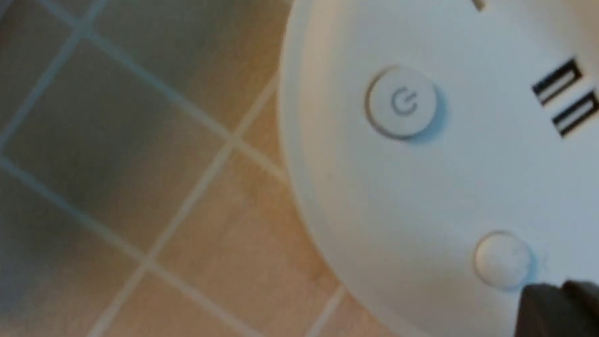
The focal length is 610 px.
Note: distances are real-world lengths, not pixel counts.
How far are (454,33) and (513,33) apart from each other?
1.4cm

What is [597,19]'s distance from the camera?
13.7cm

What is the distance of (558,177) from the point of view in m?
0.138

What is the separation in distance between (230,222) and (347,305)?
3.9cm

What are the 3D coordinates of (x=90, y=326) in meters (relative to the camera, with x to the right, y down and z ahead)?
(-0.054, 0.041, 0.161)

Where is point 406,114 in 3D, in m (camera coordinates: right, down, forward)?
(0.023, -0.012, 0.132)

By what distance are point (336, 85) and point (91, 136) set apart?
0.223 feet

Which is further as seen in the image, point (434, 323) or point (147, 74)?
point (147, 74)

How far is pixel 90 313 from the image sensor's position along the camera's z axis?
0.161 meters

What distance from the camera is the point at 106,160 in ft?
0.527

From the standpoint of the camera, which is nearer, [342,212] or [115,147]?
[342,212]

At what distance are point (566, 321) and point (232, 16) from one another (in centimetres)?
11.0

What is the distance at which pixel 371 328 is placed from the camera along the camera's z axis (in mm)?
167

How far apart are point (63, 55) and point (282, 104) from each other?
0.062 m

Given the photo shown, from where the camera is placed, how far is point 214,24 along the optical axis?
0.531ft

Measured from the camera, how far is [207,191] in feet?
0.534

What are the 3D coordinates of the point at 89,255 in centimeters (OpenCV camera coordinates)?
(-5.5, 2.3, 16.1)

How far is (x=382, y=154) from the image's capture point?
13.5cm

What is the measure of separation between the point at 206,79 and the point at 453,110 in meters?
0.066

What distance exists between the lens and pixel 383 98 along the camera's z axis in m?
0.132

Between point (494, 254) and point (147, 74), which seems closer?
point (494, 254)
